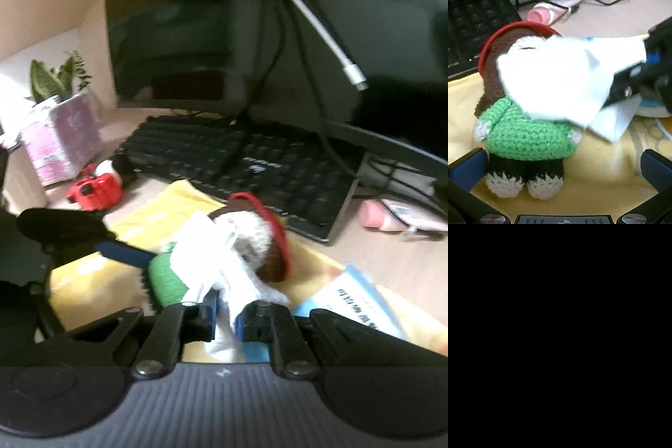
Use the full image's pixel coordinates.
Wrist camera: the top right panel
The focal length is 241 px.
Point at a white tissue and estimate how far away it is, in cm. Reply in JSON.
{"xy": [563, 79], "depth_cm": 14.5}
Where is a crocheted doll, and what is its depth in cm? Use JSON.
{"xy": [528, 134], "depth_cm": 13.8}
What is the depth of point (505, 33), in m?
0.178
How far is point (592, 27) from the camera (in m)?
0.338
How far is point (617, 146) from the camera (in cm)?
18.8
